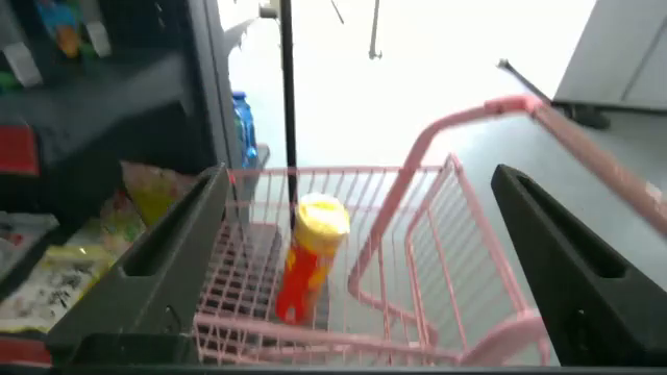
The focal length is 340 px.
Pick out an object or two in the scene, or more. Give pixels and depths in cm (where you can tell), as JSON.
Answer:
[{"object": "red can", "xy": [310, 260], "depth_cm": 43.2}, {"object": "cart", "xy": [500, 104]}]

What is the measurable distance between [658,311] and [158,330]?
0.328 ft

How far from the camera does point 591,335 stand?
70 millimetres

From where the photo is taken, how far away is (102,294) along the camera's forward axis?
7.0 cm

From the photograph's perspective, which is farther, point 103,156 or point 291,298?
point 103,156

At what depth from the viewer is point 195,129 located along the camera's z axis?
623 millimetres

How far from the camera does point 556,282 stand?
82 millimetres

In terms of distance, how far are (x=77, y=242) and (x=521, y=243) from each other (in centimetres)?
82.2

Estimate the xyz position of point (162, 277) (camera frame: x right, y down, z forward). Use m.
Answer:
(-0.037, 0.020, 0.075)

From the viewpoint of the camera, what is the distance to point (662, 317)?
63 mm

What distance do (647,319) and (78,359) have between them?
0.104 metres

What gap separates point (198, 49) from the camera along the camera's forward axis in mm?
547

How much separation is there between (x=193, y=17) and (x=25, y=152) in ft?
1.048

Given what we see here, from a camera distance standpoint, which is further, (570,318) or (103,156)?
(103,156)

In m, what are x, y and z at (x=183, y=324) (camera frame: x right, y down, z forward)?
(-0.037, 0.035, 0.084)

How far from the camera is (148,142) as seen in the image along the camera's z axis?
64.5 centimetres

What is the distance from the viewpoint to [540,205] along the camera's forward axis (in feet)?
0.317
